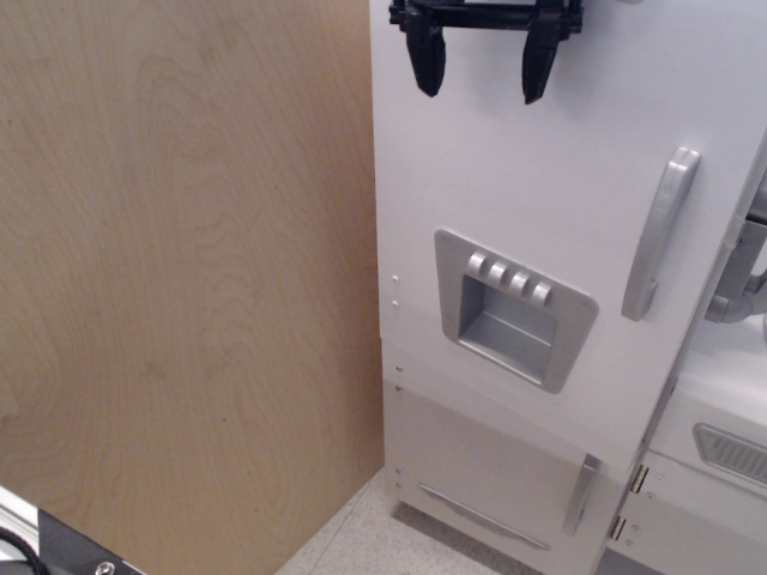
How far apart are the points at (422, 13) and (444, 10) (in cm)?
1.3
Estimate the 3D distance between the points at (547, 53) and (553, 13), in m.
0.020
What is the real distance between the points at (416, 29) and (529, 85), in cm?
6.7
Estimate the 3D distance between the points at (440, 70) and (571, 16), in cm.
8.2
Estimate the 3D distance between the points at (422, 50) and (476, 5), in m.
0.036
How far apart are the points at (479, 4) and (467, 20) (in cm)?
1.1
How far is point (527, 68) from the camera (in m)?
0.383
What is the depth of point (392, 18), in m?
0.394
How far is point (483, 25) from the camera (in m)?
0.383
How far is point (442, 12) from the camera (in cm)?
38.4
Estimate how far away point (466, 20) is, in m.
0.383
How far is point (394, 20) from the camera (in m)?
0.395
